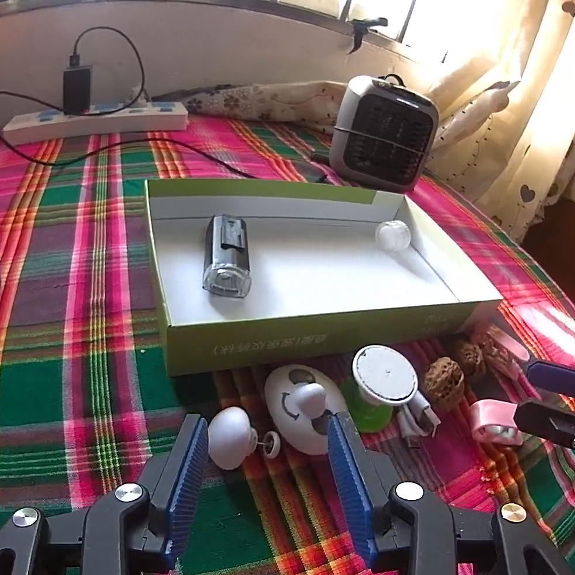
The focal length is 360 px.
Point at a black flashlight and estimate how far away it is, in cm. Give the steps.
Pixel: (225, 253)
Opposite edges: (204, 257), (249, 257)
Size in the image = 249 - 204 = 45 px
Physical size: about 2.7 cm
Distance from the camera = focal length * physical size / size in the image = 360 * 2.7 / 45 = 21.6 cm
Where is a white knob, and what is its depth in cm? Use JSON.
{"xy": [230, 445], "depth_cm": 13.4}
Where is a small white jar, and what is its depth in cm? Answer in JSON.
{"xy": [392, 235], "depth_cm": 28.1}
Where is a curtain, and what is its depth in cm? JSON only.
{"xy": [528, 109], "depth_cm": 54.1}
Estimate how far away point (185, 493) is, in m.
0.08
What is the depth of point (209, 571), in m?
0.12
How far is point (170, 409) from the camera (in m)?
0.16
